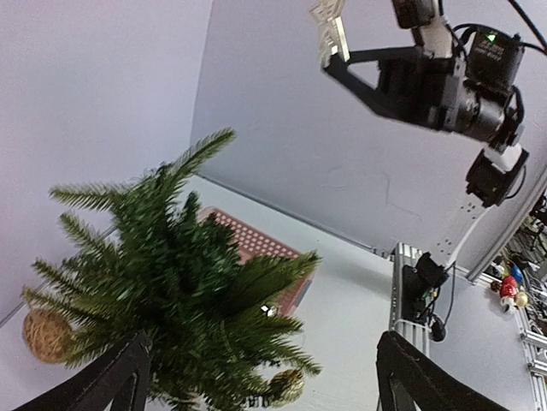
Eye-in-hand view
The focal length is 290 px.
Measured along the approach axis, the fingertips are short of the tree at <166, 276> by 9.5 centimetres.
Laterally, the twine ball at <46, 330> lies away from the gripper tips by 19.0 centimetres to the left.
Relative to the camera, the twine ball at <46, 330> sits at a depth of 18.6 centimetres.
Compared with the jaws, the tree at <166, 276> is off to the left.
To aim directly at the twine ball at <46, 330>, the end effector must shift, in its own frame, down.
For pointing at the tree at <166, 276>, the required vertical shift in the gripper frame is down.
